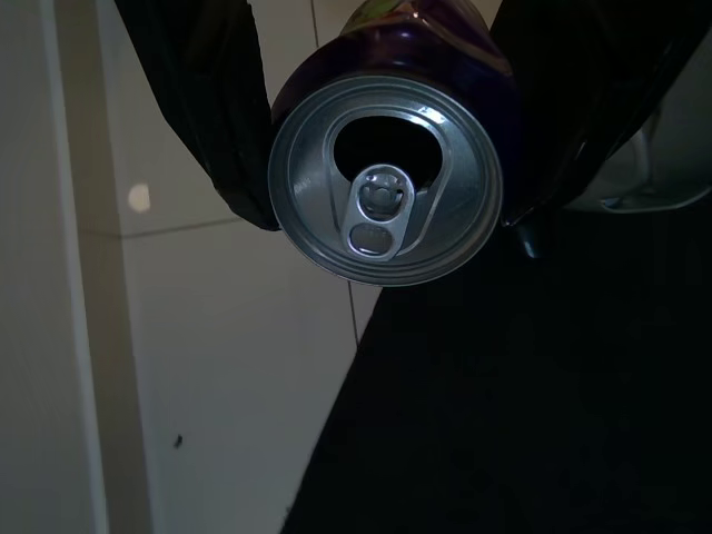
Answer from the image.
(1) Give me the depth of the spot at pixel x=112, y=151. Answer in centimeters. Leave out the unit.
Solution: 78.9
(2) Estimate the distance from the camera to the spot at pixel x=365, y=169. Answer in centimeters. Leave out the unit.
Solution: 8.0
(3) What's the distance between the spot at pixel x=203, y=122 and the spot at pixel x=365, y=169, in centimeters? Leave out the unit.
Solution: 2.8
(4) What's the distance between the spot at pixel x=476, y=147 and the spot at pixel x=415, y=181, in centimeters? Leave out the unit.
Solution: 1.3
(5) I want to know how far the spot at pixel x=476, y=147 is from the camera. Answer in centimeters. Leave out the unit.
Solution: 8.0
(6) Work out how far the spot at pixel x=203, y=122 is from the camera's viewpoint. Answer in centimeters. Leave out the unit.
Solution: 7.0
(7) Is the camera closer to the spot at pixel x=455, y=254 than to the spot at pixel x=458, y=104? Return a boolean.
Solution: False
(8) Please compute the straight-line distance between the spot at pixel x=112, y=151 and the spot at pixel x=458, y=104. Answer in centimeters. Leave out the unit.
Solution: 87.1
